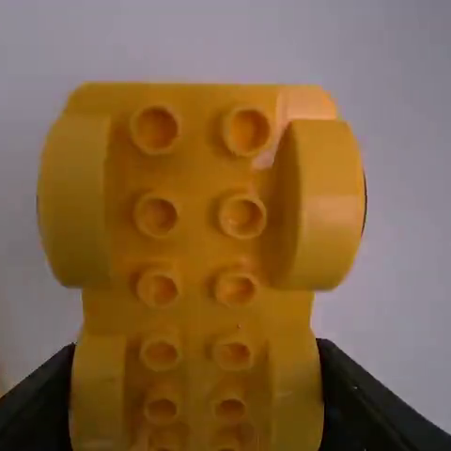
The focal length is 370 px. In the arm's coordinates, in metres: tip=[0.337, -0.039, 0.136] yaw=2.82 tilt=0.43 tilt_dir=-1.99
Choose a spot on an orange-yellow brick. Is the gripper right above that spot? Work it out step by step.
Orange-yellow brick: pixel (199, 206)
Spot straight below the gripper: (197, 362)
Offset right in the picture ~ -0.001 m
Offset up in the picture ~ 0.040 m
Picture right, in the arm's axes = (cos(yaw), sin(yaw)) = (cos(2.82), sin(2.82)) = (-0.949, 0.316)
Picture up, in the arm's axes = (-sin(yaw), cos(yaw)) = (-0.316, -0.949)
Move = offset right * picture right + offset up * picture up = -0.001 * (-0.949, 0.316) + 0.040 * (-0.316, -0.949) = (-0.012, -0.038) m
Goal = tip + move = (0.337, -0.039) + (-0.012, -0.038) = (0.325, -0.077) m
Length of the move = sqrt((-0.012)**2 + (-0.038)**2) = 0.040 m
Lined up (within 0.02 m)? 0.040 >= 0.02, so no
